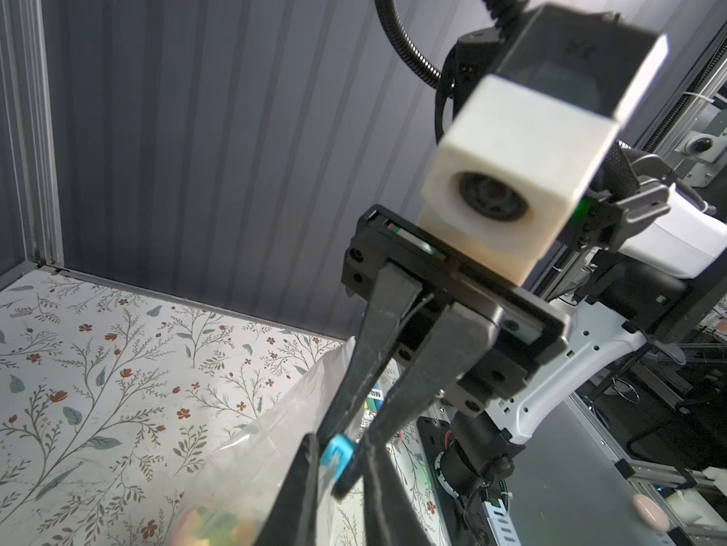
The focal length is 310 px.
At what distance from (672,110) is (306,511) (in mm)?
827

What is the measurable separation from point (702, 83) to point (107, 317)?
1.07 meters

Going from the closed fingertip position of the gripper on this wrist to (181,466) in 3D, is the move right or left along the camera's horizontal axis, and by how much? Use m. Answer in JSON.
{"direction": "left", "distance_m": 0.217}

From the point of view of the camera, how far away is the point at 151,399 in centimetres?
40.5

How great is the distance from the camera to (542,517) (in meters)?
0.53

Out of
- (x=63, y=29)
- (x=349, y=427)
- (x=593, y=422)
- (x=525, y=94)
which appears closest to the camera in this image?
(x=525, y=94)

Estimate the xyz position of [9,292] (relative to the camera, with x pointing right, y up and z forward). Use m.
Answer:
(-0.557, -0.028, 0.436)

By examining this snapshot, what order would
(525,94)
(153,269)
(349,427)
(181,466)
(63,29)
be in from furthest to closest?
1. (153,269)
2. (63,29)
3. (181,466)
4. (349,427)
5. (525,94)

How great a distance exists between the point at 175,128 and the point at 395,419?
560 millimetres

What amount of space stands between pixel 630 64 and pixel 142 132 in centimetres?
61.3

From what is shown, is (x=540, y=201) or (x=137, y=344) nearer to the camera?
(x=540, y=201)

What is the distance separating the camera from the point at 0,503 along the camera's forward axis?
0.27 meters

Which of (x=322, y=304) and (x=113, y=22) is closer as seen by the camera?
(x=113, y=22)

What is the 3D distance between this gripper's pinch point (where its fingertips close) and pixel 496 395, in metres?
0.10

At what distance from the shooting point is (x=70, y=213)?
20.49 inches

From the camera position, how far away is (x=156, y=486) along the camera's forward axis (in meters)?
0.33

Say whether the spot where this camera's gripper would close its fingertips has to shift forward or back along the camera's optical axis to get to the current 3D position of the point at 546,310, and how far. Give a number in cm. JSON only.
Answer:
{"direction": "forward", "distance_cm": 4.2}

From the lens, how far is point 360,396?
12.0 cm

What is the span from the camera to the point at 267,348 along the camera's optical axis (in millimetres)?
565

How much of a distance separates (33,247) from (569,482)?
1088 millimetres

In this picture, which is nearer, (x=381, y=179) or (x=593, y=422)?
(x=381, y=179)

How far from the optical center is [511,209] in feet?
0.26

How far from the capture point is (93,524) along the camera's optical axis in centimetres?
28.8

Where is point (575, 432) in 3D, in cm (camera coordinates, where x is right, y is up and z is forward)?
(49.3, -35.0, 75.9)

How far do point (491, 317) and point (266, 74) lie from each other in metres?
0.50

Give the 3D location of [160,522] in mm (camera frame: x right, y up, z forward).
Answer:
(-220, -251, 313)

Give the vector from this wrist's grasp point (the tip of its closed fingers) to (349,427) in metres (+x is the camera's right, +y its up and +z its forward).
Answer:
(0.003, -0.004, 0.024)
